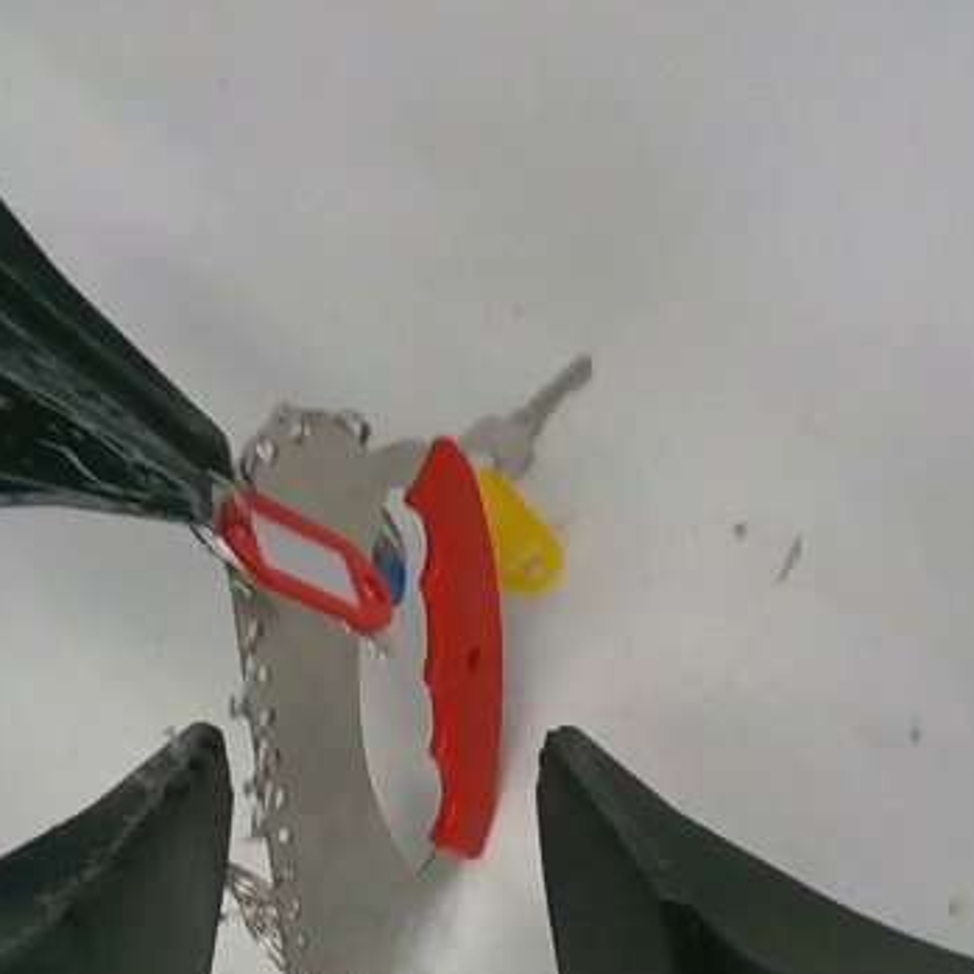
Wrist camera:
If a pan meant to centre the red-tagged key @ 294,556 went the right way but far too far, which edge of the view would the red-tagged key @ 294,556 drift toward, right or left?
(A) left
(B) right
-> B
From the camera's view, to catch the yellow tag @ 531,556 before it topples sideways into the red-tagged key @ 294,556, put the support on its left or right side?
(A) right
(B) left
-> B
